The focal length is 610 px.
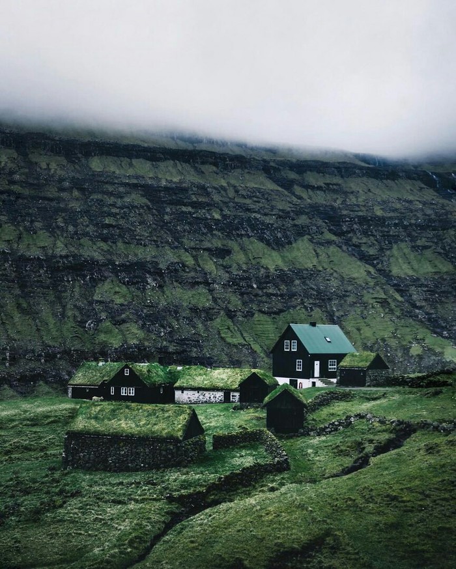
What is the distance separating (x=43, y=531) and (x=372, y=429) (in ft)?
82.6

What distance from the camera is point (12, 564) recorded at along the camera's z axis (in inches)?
1234

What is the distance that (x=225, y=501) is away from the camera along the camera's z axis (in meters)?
37.7

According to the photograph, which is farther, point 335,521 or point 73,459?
point 73,459

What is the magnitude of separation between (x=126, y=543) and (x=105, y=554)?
4.28 ft

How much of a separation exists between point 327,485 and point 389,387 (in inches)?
1282

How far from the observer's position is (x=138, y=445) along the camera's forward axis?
45594mm

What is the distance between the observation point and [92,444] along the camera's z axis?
4669 centimetres

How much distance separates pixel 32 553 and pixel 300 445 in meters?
22.5

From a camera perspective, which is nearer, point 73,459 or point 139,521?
point 139,521

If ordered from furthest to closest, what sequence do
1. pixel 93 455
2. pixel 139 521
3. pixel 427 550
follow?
pixel 93 455, pixel 139 521, pixel 427 550

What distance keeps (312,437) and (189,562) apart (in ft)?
71.5

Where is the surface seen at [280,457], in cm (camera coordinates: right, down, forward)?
(372, 1229, 4319)

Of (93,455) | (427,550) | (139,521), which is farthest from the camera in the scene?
(93,455)

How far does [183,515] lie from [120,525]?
378 centimetres

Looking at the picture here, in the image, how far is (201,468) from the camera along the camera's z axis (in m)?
43.5

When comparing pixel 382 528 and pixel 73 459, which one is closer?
pixel 382 528

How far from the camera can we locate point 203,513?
35750 millimetres

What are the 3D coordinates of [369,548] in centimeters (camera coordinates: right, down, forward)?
(672, 1251, 2886)

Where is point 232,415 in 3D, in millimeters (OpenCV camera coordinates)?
(513, 13758, 63969)

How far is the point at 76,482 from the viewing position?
141ft

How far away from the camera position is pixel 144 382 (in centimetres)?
7988

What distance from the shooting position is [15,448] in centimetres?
5275
